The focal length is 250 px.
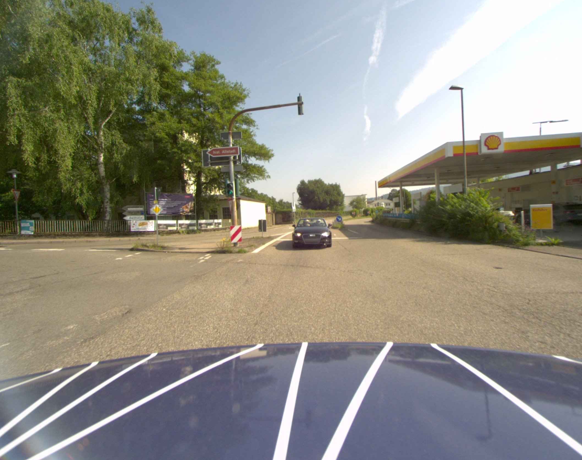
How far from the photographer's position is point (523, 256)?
8.67 metres

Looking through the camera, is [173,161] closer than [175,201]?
Yes

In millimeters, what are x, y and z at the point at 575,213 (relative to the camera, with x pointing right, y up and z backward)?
(17592, 1007, -14435)

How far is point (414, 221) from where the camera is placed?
19085 mm

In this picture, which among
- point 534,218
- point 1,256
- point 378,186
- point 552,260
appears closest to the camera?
point 552,260

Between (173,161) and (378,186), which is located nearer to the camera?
(173,161)

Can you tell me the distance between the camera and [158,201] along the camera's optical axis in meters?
19.3

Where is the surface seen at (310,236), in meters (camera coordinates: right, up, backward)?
(0.88, -0.27, -10.71)

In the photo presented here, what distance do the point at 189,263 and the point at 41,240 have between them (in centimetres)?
1330

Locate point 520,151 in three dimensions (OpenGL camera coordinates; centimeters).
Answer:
(1309, 445, -1332)

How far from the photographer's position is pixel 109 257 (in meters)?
10.6

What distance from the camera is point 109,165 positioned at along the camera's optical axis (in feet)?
57.7

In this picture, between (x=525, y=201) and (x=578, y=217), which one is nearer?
(x=578, y=217)

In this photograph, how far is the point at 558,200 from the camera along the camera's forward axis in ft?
57.5

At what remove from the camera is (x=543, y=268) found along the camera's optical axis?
6.73 m

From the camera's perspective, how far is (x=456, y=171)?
2041cm

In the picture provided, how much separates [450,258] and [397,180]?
1741cm

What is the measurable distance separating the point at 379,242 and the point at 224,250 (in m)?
8.30

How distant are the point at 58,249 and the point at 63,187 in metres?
4.90

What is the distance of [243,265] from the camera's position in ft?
28.4

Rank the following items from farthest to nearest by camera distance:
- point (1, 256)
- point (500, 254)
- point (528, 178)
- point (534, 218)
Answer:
point (528, 178) → point (1, 256) → point (534, 218) → point (500, 254)

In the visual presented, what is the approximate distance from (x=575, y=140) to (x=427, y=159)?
7497mm

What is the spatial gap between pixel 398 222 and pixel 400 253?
14.7m
